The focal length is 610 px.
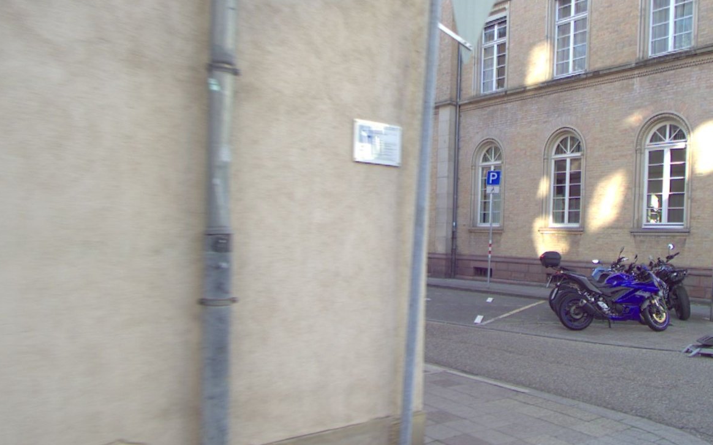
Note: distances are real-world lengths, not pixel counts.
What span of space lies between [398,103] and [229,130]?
3.36 ft

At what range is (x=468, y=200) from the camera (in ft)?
66.1

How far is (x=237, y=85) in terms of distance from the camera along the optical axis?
2.84 meters

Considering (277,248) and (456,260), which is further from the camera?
(456,260)

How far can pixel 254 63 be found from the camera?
9.51 feet

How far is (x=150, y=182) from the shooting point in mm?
2656

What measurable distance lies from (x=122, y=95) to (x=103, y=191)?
39cm

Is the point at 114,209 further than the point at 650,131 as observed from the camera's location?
No

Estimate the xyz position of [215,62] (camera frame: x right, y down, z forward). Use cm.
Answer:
(-59, -65, 269)

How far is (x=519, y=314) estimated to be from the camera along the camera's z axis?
11.8 m

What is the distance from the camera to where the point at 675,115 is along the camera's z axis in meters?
14.5

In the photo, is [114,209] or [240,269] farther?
[240,269]

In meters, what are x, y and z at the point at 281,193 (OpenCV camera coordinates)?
(-0.35, -0.13, 2.99)

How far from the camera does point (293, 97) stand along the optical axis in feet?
9.90

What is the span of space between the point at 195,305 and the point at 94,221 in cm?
52

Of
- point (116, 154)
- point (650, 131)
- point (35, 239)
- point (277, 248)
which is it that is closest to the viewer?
point (35, 239)

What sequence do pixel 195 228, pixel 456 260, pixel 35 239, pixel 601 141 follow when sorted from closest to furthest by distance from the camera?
pixel 35 239, pixel 195 228, pixel 601 141, pixel 456 260

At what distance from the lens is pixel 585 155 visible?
16376mm

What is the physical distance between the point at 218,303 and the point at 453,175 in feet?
60.5

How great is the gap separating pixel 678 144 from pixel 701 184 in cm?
156

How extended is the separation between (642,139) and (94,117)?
15.1 m

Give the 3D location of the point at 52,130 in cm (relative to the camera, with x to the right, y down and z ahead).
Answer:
(-114, -33, 245)

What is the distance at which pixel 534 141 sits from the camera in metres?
17.9
